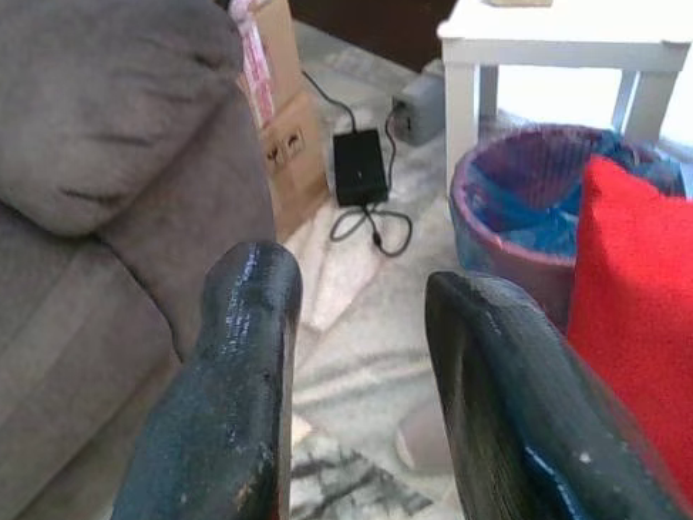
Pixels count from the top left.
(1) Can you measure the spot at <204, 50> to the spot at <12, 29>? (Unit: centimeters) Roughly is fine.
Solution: Estimated: 20 cm.
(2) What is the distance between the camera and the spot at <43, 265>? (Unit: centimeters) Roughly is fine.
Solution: Approximately 54 cm.
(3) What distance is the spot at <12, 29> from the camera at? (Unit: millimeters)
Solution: It's about 561 mm away.
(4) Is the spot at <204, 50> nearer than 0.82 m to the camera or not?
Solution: Yes.
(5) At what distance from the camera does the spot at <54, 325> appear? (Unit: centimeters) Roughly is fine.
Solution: Close to 53 cm.
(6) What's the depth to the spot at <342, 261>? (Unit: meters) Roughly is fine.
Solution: That's 1.06 m.
